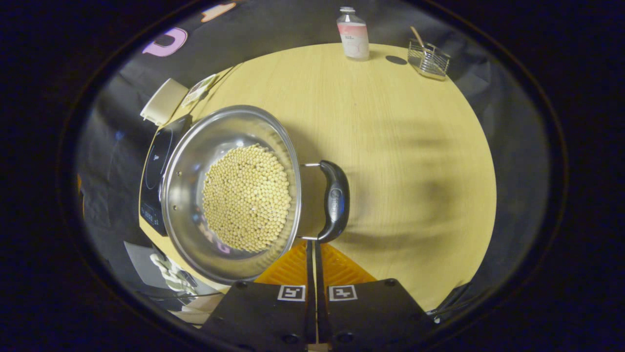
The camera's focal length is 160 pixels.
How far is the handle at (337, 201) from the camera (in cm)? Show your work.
Actual span ≈ 2.1 cm
Edges: (324, 201), (349, 202)
Span in pixels = √((349 − 324)² + (202 − 201)²) = 25 px
Depth = focal length × actual span / span in pixels = 160 × 2.1 / 25 = 13.4 cm
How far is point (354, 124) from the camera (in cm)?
21.5
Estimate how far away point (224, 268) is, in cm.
17.2
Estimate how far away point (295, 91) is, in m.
0.261
